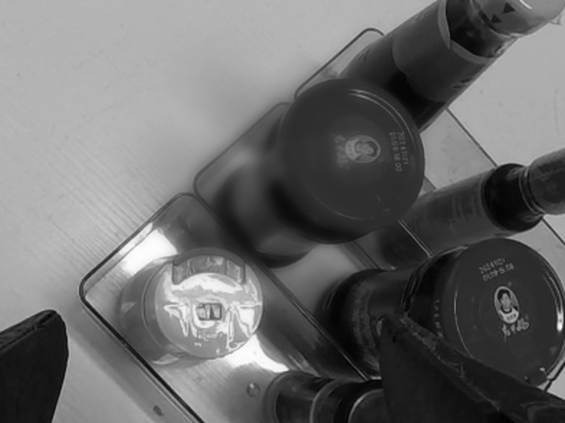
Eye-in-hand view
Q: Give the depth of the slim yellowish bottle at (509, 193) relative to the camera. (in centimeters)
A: 27.7
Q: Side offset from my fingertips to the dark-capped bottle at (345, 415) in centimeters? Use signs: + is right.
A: 5.1
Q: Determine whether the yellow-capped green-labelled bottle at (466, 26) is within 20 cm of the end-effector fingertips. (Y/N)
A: Y
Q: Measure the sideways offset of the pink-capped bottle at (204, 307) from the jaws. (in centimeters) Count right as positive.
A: -1.0
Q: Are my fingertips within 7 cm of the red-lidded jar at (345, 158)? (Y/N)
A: N
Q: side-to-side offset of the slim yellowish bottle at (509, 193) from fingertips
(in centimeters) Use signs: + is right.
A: 13.7
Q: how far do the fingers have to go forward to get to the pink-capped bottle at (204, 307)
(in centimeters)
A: 5.1
